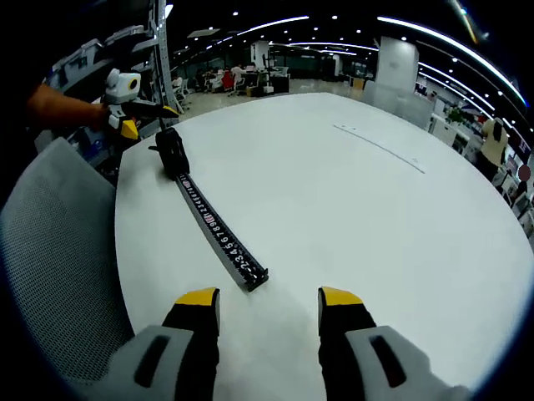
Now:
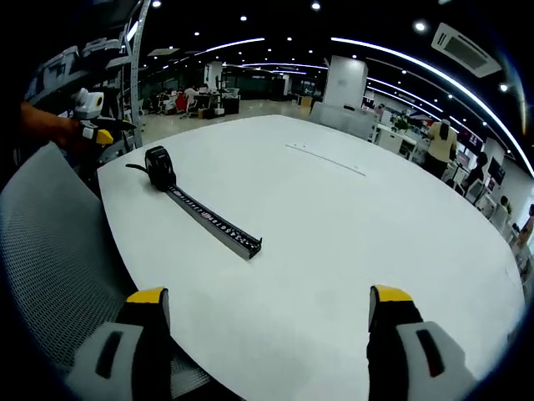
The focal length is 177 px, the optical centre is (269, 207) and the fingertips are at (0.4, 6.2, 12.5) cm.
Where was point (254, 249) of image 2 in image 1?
[255, 279]
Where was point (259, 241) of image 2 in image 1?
[264, 268]
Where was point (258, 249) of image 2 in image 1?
[262, 280]
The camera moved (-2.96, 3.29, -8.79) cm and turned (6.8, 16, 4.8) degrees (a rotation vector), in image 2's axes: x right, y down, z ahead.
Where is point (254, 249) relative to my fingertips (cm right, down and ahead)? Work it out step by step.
Same point in image 1: (255, 279)
Lens distortion: small
Without the rotation = (255, 279) rotated by (-6.8, -16, -4.8) degrees = (208, 314)
Parallax in y = 314 - 249 = 65 px
Pixels from centre = 314 - 207 = 107 px
Depth = (focal length * move down - pixels from centre * move ahead) / parallax = (177 * 3.29 - 107 * (-8.79)) / 65 = (582.33 - (-940.53)) / 65 = 1522.86 / 65 = 23.4 cm
Right of the camera ≈ -2.1 cm
Down from the camera ≈ 5.8 cm
From the fingertips = (right, down, depth) - fingertips = (-2.1, 5.8, 23.4) - (0.4, 6.2, 12.5) = (-2.5, -0.4, 10.9) cm
Between the fingers? no
